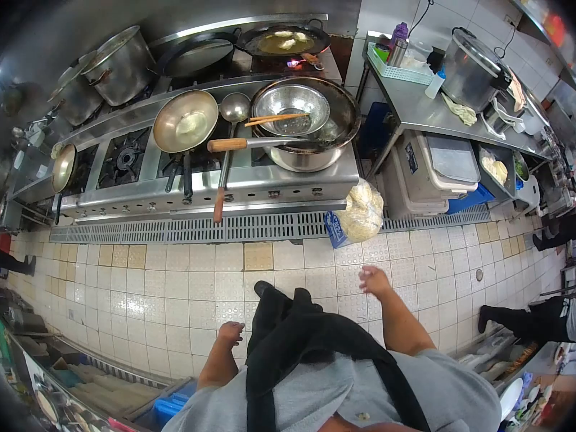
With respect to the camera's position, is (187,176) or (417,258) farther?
(417,258)

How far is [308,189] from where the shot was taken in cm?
84.5

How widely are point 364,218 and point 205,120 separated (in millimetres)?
835

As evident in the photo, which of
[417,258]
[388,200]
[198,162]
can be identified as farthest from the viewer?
[388,200]

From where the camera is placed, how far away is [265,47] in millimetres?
725

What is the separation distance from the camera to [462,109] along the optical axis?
0.797m

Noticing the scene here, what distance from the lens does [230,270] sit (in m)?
1.405

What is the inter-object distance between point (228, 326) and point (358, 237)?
2.433ft

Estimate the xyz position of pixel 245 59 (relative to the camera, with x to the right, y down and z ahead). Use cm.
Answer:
(-19.4, -71.9, 81.9)

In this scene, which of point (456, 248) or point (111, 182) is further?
point (456, 248)

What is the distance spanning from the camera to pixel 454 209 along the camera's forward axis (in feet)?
4.930

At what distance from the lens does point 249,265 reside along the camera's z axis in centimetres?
142.0

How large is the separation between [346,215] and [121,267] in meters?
1.715

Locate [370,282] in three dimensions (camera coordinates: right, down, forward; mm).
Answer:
(244, 195, 606)

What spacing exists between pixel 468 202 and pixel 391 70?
1.433 metres

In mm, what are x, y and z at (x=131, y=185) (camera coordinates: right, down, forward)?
(-672, -131, 778)

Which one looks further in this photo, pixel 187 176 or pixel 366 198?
pixel 366 198

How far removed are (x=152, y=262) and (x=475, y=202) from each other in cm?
280.2

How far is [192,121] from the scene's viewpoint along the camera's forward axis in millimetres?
772

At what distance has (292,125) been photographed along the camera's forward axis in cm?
70.2

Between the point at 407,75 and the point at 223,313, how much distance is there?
1783 millimetres

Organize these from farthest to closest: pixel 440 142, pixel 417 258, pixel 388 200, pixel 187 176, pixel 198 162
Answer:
pixel 388 200 > pixel 417 258 > pixel 440 142 > pixel 198 162 > pixel 187 176

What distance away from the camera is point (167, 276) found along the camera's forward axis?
1.392 metres
